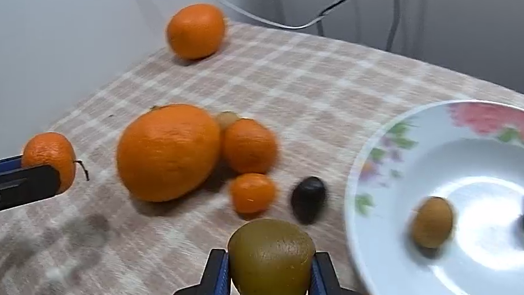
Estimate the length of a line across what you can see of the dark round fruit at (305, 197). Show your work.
True span ≈ 2.0 cm
Endpoints: (293, 189), (322, 208)
Apparent span = sqrt((322 - 293)^2 + (208 - 189)^2) = 35 px
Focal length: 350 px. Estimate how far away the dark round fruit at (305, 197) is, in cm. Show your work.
Distance from the camera = focal length * true span / apparent span = 350 * 2.0 / 35 = 20.0 cm
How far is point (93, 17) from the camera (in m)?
0.358
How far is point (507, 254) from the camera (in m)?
0.157
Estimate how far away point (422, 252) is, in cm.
17.0
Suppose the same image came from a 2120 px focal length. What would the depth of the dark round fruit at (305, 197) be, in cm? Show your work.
Distance from the camera = focal length * true span / apparent span = 2120 * 2.0 / 35 = 121.1 cm
